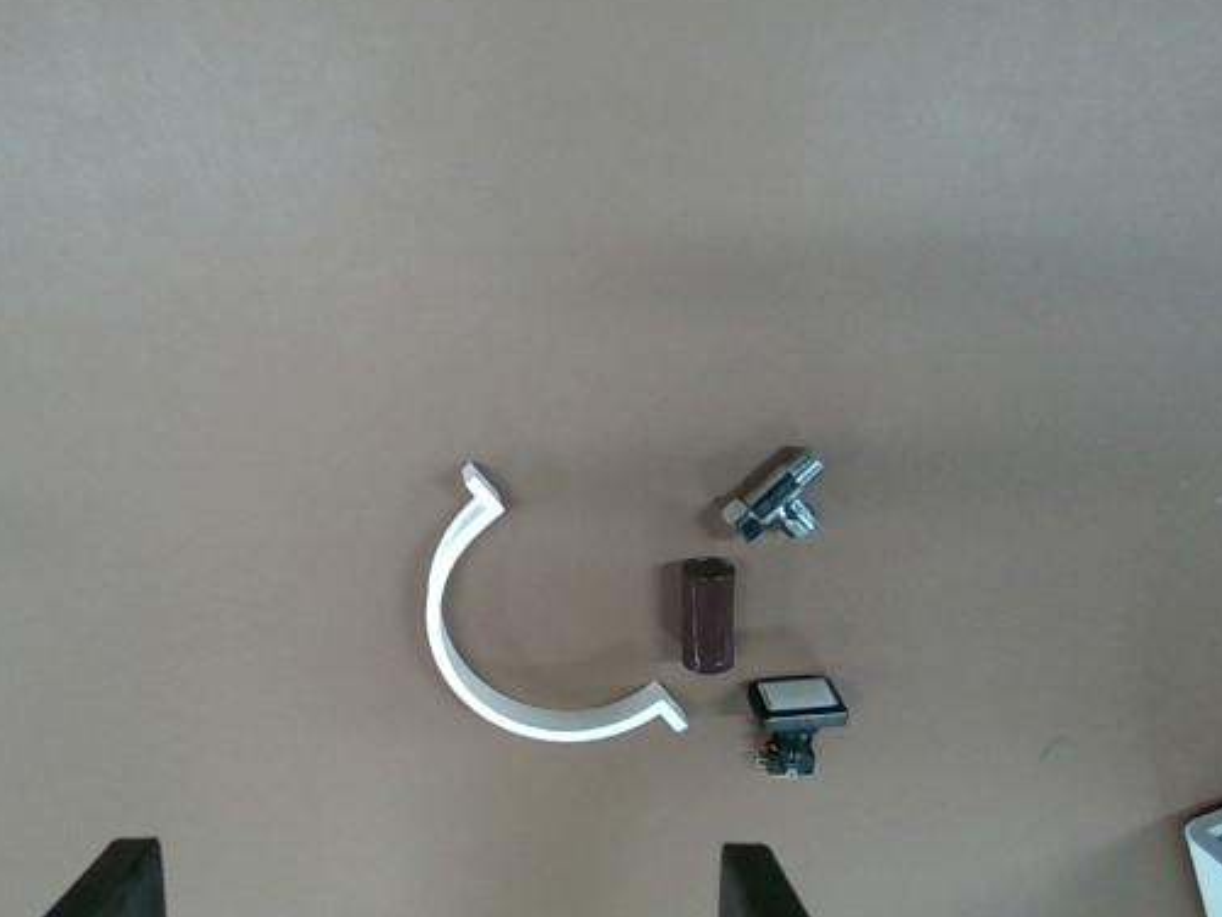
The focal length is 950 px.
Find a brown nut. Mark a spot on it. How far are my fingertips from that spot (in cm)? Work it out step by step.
Where the fingertips would meet: pixel (441, 897), depth ≈ 16.4 cm
Brown nut: pixel (706, 615), depth ≈ 53.0 cm
Forward = object depth − fingertip depth = 53.0 − 16.4 = 36.6 cm
Right of the fingertips ≈ 12.5 cm
Down from the fingertips ≈ -2.0 cm
Total distance = √(forward² + right² + down²) = √(36.6² + 12.5² + (-2.0)²) = 38.7 cm
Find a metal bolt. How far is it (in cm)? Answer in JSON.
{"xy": [781, 498], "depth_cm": 51.1}
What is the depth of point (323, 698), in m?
0.565
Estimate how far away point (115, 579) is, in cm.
53.4
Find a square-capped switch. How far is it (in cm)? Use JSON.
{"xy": [796, 715], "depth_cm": 54.6}
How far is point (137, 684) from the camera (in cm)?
55.8
